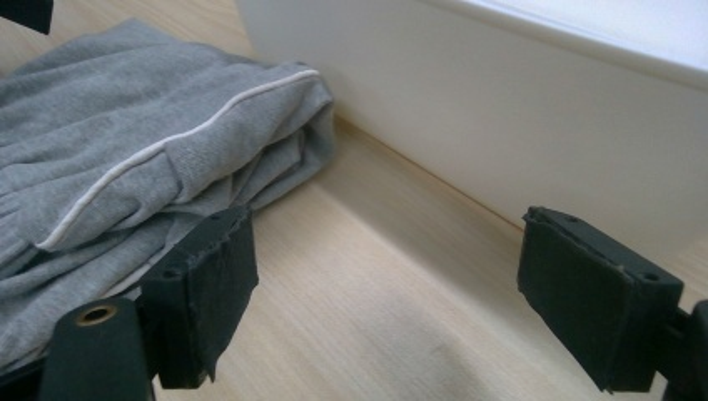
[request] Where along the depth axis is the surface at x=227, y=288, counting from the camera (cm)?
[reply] 8.0 centimeters
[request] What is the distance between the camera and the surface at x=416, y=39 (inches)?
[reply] 4.8 inches
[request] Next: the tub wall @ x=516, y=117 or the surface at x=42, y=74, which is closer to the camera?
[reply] The tub wall @ x=516, y=117
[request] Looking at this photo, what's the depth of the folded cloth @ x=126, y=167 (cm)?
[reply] 13.1 centimeters
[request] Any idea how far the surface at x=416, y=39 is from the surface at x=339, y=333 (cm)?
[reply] 11.2 centimeters
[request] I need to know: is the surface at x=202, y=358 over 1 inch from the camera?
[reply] Yes
